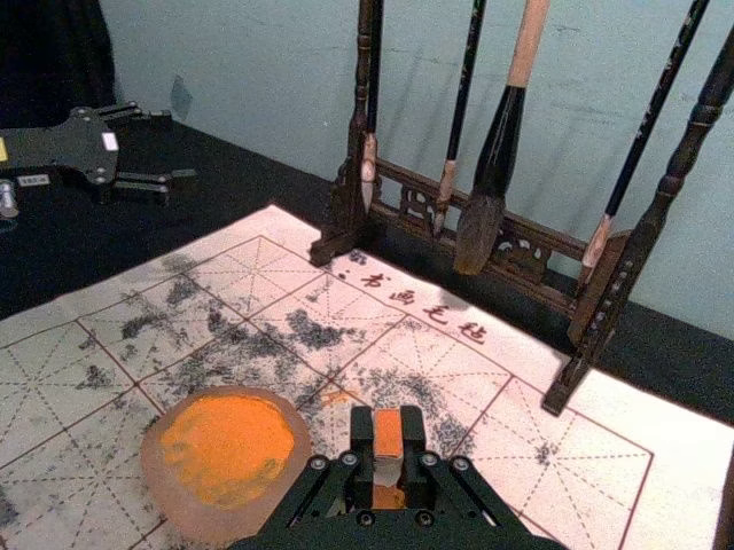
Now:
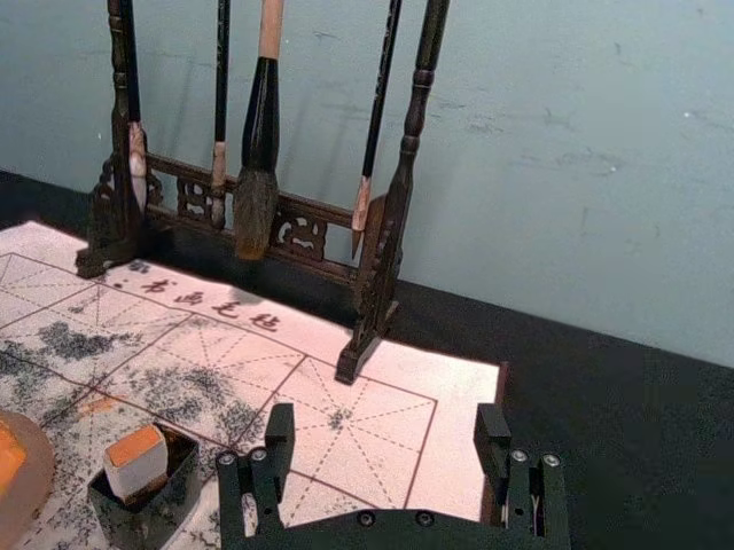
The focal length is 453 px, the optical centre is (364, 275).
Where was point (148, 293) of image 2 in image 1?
[367, 288]
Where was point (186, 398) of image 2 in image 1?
[404, 403]
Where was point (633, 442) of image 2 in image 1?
out of view
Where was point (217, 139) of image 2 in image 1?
[449, 158]
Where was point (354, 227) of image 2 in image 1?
[586, 263]
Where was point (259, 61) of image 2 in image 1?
[507, 89]
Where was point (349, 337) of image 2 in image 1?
[557, 361]
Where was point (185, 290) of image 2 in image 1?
[398, 287]
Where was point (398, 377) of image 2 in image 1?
[609, 417]
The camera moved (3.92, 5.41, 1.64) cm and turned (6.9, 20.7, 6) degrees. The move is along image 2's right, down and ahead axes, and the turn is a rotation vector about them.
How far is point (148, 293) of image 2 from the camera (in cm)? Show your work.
Match in image 1: (367, 288)
Lens distortion: small
Without the rotation = (367, 288) rotated by (-6.9, -20.7, -6) degrees = (200, 355)
Shift in y = 355 - 293 = 62 px
Pixels from centre = 355 - 275 = 80 px
Depth = (focal length · move down - pixels from centre · move ahead) / shift = (453 · 5.41 - 80 · 1.64) / 62 = (2450.73 - 131.2) / 62 = 2319.53 / 62 = 37.4 cm
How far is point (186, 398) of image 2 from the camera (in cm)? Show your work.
Match in image 1: (404, 403)
Lens distortion: small
Without the rotation = (404, 403) rotated by (-6.9, -20.7, -6) degrees = (253, 473)
Shift in y = 473 - 398 = 75 px
Pixels from centre = 473 - 275 = 198 px
Depth = (focal length · move down - pixels from centre · move ahead) / shift = (453 · 5.41 - 198 · 1.64) / 75 = (2450.73 - 324.72) / 75 = 2126.01 / 75 = 28.3 cm
